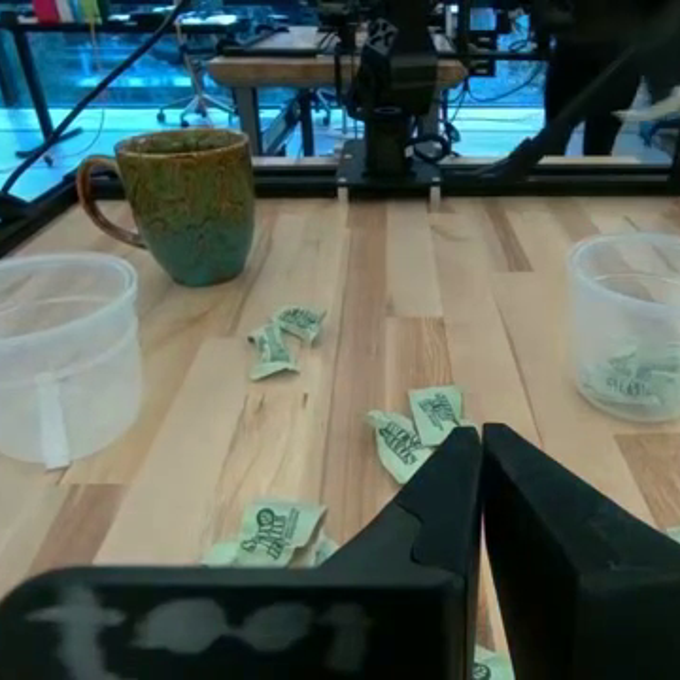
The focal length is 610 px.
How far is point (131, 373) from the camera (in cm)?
35.1
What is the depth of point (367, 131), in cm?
71.8
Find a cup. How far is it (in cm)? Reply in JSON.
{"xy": [184, 169], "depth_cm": 47.2}
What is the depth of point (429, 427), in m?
0.362
